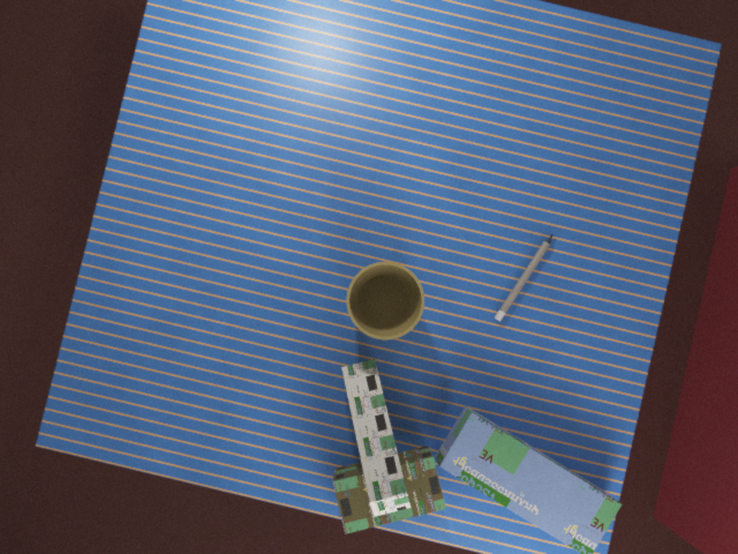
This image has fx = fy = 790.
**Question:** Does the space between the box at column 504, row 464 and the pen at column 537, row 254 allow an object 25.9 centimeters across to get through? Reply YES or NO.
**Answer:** NO

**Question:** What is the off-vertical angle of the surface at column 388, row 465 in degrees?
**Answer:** approximately 53°

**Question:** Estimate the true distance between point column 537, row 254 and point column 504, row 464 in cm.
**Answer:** approximately 28.4 centimeters

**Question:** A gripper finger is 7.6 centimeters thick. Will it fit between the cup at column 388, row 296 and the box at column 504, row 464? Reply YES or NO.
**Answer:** YES

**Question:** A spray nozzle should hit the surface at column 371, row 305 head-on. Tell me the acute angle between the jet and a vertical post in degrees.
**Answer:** approximately 0°

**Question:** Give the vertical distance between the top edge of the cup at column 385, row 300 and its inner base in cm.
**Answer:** approximately 7.8 centimeters

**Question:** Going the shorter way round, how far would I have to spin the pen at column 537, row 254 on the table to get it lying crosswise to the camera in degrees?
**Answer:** approximately 57°

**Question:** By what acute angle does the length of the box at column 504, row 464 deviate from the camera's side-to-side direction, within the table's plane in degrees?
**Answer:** approximately 31°

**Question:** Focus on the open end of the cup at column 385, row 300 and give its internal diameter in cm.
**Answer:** approximately 9.1 centimeters

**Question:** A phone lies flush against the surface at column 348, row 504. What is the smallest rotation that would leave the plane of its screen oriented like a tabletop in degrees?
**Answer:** approximately 0°

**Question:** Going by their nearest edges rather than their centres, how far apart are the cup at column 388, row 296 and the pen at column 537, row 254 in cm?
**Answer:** approximately 11.2 centimeters

